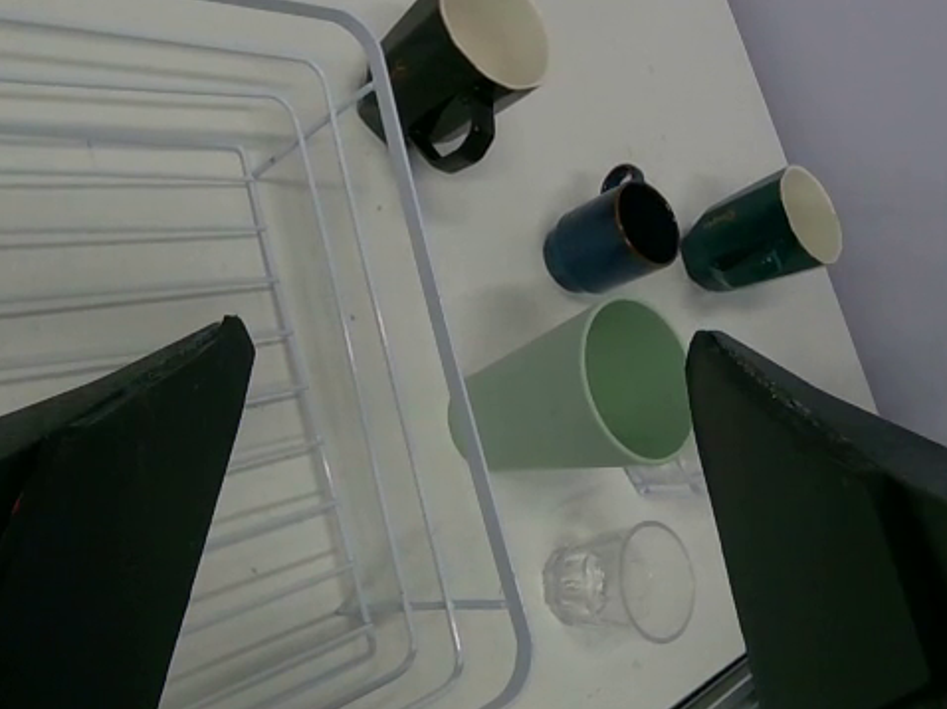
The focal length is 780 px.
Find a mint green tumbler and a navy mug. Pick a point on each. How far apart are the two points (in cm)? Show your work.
Mint green tumbler: at (607, 355), depth ≈ 44.5 cm
Navy mug: at (621, 236), depth ≈ 50.1 cm
Offset in the image plane ≈ 7.1 cm
Depth offset = 50.1 − 44.5 = 5.6 cm
Total distance = √(offset in the image plane² + depth offset²) = √(7.1² + 5.6²) = 9.0 cm
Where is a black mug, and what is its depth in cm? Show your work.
Location: (466, 52)
Opposite edges: (404, 16), (509, 104)
Apparent size = √((509 − 404)² + (104 − 16)²) = 137 px
Physical size ≈ 7.7 cm
Distance from the camera = focal length × physical size ÷ apparent size = 780 × 7.7 ÷ 137 = 43.8 cm
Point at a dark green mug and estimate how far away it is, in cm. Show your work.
Location: (773, 230)
Opposite edges: (746, 188), (771, 278)
Apparent size = √((771 − 746)² + (278 − 188)²) = 93 px
Physical size ≈ 7.4 cm
Distance from the camera = focal length × physical size ÷ apparent size = 780 × 7.4 ÷ 93 = 62.1 cm
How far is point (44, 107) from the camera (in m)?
0.373
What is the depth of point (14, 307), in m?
0.336
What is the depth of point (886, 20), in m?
0.836
